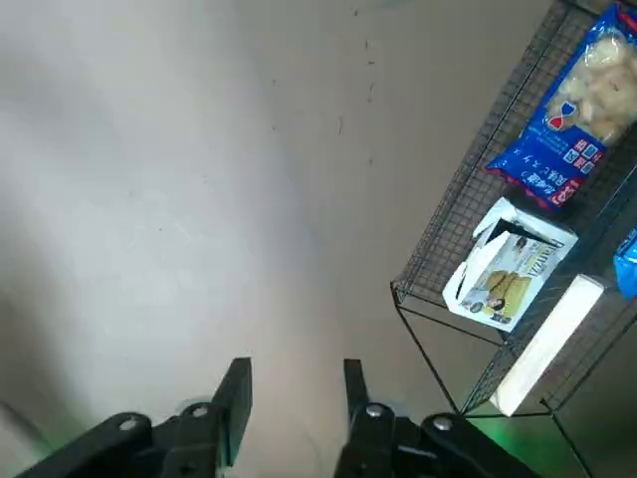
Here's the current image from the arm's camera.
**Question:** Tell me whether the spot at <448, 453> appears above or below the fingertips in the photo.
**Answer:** below

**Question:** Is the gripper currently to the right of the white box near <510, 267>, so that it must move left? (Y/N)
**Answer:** N

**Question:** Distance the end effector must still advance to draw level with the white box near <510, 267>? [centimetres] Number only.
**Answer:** 32.0

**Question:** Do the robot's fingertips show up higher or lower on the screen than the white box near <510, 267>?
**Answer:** lower

